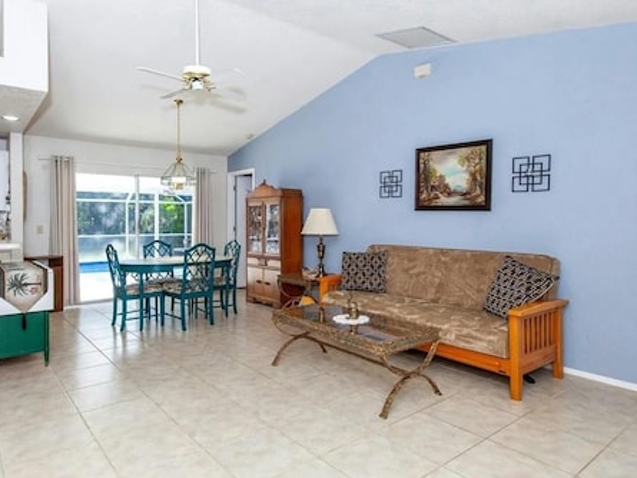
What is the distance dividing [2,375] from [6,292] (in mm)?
646

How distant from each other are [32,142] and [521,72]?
5954mm

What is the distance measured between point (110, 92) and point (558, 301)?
4.80 metres

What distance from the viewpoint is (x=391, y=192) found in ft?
16.5

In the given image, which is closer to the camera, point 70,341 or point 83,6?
point 83,6

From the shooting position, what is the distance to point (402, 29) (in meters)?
3.85

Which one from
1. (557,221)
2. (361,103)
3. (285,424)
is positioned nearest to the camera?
(285,424)

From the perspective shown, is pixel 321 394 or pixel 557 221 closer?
pixel 321 394

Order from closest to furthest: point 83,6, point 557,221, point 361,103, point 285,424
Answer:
point 285,424, point 83,6, point 557,221, point 361,103

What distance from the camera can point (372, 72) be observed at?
5.10m

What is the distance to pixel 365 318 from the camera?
347cm

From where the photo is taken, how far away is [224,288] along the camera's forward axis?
5527 millimetres

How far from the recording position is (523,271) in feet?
11.8

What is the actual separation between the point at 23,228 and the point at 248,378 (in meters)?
4.11

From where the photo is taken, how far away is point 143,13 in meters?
3.42

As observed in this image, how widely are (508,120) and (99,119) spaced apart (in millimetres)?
4710

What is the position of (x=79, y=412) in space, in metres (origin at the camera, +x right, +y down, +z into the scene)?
(-1.54, 1.11, 2.77)

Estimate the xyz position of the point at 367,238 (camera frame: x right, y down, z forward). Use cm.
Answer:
(56, -2, 531)

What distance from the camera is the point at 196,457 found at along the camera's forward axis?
91.1 inches

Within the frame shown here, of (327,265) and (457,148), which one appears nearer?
(457,148)

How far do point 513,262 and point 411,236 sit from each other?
4.17 ft

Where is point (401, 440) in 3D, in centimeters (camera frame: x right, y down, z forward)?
(45, 112, 259)

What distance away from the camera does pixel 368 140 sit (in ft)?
17.2
